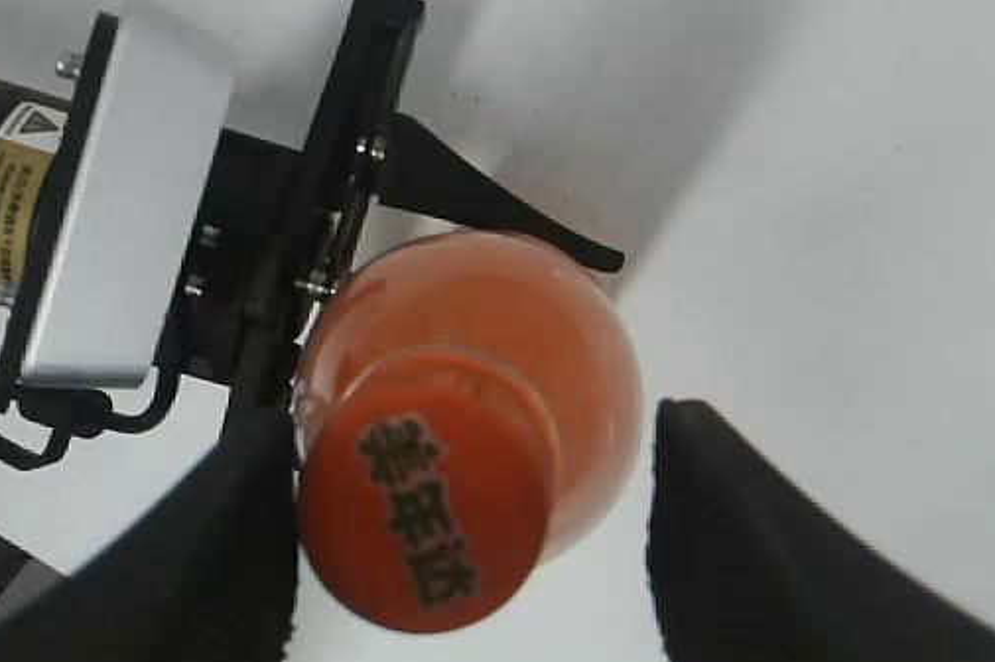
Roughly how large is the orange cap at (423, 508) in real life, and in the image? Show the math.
Physical size: about 3.1 cm
Opposite edges: (394, 626), (461, 359)
Size in the image = sqrt((461 - 394)^2 + (626 - 359)^2) = 275 px
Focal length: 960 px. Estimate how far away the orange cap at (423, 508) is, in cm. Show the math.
Distance = focal length * physical size / size in the image = 960 * 3.1 / 275 = 10.8 cm
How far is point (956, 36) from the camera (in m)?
0.324
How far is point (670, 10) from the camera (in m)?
0.333
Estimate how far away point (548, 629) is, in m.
0.354
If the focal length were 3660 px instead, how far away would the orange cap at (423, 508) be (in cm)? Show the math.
Distance = focal length * physical size / size in the image = 3660 * 3.1 / 275 = 41.3 cm
